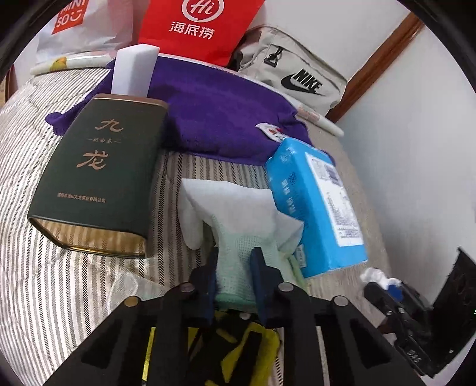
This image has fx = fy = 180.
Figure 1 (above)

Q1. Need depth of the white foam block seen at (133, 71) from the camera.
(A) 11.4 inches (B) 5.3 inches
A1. B

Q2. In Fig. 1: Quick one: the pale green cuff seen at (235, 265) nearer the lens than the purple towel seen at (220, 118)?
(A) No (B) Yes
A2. B

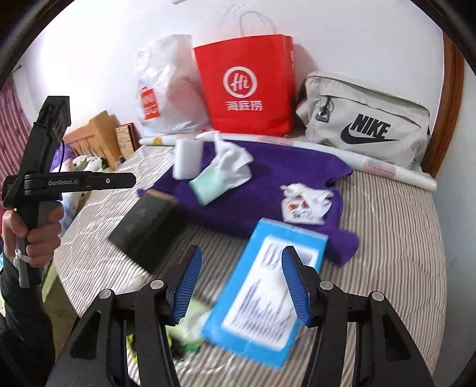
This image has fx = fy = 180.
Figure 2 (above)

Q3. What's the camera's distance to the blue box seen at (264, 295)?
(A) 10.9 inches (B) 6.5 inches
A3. B

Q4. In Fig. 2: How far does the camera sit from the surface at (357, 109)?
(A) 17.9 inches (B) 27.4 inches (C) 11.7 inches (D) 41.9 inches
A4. C

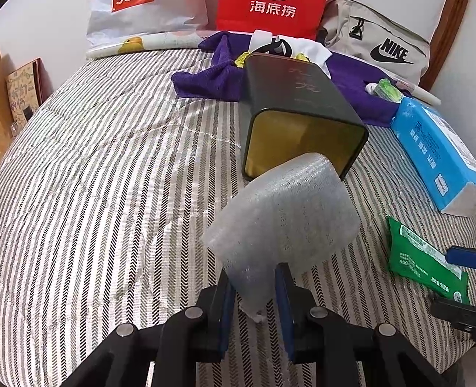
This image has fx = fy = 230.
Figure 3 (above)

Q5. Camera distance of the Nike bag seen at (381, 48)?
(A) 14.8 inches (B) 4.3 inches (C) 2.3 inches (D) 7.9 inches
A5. A

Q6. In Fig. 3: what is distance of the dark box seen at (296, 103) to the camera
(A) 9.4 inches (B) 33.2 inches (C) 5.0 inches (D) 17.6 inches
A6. C

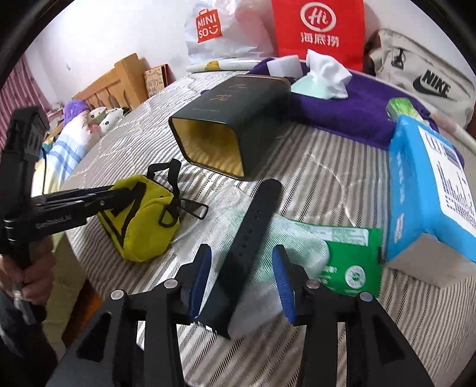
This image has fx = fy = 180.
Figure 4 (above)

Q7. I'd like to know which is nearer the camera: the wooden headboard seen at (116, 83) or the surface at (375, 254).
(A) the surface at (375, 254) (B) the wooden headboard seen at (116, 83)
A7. A

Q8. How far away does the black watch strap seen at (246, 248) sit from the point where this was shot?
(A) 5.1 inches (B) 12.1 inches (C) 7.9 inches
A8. A

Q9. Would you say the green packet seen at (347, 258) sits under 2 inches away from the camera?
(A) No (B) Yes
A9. A

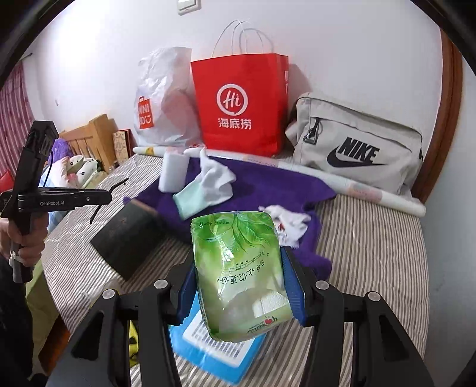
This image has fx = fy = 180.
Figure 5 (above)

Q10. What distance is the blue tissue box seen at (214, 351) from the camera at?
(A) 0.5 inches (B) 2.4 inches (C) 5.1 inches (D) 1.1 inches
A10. C

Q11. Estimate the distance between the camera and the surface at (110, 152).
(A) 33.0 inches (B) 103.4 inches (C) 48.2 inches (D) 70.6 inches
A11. A

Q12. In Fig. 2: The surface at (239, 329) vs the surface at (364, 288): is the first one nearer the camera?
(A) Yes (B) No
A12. A

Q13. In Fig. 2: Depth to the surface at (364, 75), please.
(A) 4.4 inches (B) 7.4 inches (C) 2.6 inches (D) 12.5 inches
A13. D

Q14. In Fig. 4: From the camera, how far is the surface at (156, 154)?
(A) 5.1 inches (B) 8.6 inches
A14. B

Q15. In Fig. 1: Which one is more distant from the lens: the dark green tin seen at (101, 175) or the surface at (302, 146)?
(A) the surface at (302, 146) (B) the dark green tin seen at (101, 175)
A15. A

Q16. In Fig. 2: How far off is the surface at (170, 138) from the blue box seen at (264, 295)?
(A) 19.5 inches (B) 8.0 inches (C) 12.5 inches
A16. A

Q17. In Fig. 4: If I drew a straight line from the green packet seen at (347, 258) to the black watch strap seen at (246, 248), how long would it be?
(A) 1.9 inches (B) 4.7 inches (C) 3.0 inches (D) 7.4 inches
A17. C

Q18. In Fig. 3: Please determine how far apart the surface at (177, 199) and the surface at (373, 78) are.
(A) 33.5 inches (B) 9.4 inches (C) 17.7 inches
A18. C

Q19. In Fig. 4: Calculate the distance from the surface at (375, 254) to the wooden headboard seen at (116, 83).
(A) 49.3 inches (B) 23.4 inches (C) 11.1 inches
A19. A

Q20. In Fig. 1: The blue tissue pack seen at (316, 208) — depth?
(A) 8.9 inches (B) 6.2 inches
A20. B

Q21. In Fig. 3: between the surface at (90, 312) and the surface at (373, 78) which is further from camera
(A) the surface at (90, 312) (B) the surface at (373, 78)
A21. B

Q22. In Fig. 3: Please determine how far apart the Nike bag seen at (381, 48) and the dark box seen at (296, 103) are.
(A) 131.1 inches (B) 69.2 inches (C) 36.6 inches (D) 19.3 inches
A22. D

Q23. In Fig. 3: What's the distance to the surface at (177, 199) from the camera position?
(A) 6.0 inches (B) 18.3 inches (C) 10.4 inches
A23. A

